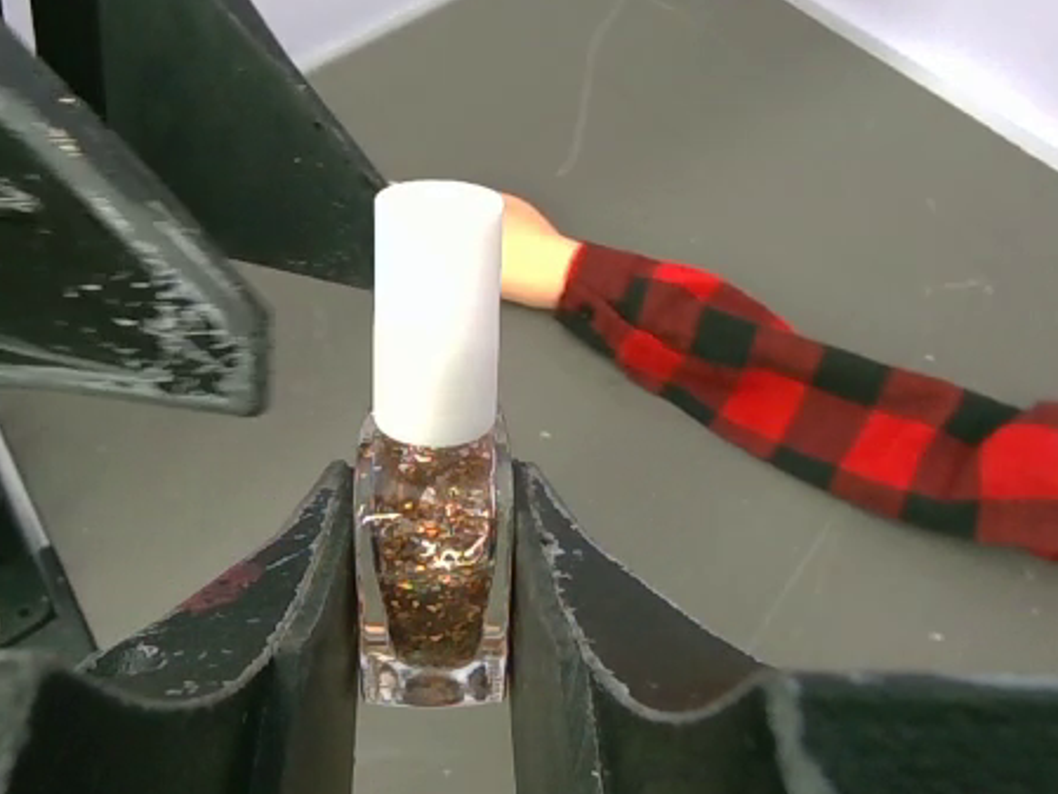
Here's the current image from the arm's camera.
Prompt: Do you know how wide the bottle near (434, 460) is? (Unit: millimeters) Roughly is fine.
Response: 19 mm

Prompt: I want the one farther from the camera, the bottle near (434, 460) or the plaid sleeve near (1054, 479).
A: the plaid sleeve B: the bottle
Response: A

